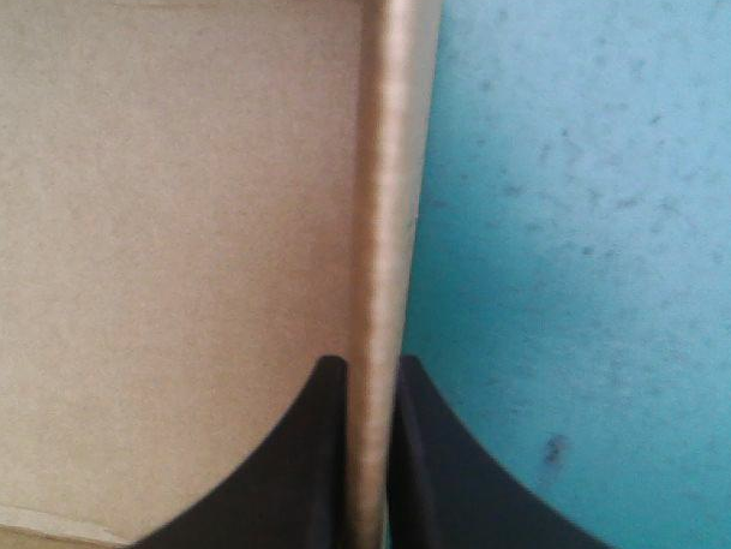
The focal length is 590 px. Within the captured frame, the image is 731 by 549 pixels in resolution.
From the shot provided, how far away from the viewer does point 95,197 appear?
0.17 meters

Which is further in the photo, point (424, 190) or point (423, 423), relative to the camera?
point (424, 190)

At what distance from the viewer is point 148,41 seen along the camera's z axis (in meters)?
0.15

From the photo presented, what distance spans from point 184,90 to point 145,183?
0.03m

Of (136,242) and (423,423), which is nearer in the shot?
(423,423)

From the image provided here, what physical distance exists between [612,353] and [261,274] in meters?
0.10

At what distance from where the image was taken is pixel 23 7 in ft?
0.52

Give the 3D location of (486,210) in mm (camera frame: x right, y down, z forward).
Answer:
(33, -17, 160)

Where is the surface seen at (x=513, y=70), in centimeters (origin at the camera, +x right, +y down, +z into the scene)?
(3.8, -5.2, 15.1)

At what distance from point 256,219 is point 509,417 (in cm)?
9.1

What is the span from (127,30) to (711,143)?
6.00 inches

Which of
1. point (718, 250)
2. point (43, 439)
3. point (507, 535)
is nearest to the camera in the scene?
point (507, 535)

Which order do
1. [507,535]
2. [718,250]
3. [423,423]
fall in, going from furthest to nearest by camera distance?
[718,250], [423,423], [507,535]

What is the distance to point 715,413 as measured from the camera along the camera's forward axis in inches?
6.41

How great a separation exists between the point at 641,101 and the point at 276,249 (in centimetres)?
10.2

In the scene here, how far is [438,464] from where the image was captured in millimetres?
82

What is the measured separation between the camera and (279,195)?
161 millimetres

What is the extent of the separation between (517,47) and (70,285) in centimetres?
14.3

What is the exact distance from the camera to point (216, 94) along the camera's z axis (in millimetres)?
156

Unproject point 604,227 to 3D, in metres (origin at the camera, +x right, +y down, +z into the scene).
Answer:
(0.063, -0.012, 0.156)

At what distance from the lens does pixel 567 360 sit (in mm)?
166

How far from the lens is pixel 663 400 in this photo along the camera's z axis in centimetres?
16.4

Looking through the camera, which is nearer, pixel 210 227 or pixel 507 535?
pixel 507 535
